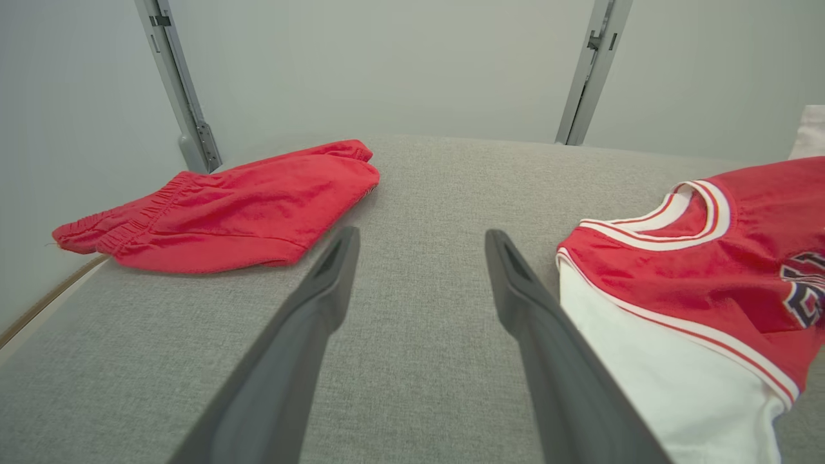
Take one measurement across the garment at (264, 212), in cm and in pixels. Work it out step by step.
Real size: about 27.8 cm
Opposite edges: (70, 250), (369, 192)
Size in the image = sqrt((369 - 70)^2 + (250 - 192)^2) = 305 px
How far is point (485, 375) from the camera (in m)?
0.186
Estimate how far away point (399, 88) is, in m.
0.783
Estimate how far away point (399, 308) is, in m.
0.218
